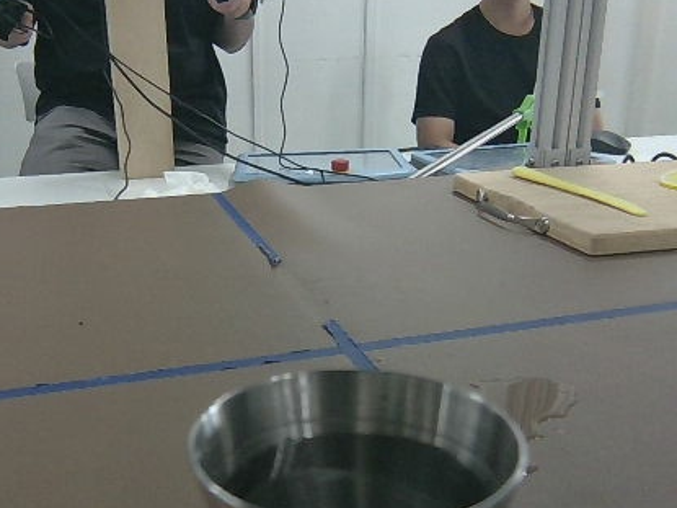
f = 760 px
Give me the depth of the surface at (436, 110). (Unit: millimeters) 1956 mm.
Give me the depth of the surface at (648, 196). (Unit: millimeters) 703 mm.
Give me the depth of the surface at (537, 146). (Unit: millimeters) 868 mm.
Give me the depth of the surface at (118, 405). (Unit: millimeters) 358 mm.
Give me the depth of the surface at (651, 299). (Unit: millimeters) 504 mm.
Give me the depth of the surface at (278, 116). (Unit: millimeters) 2749 mm.
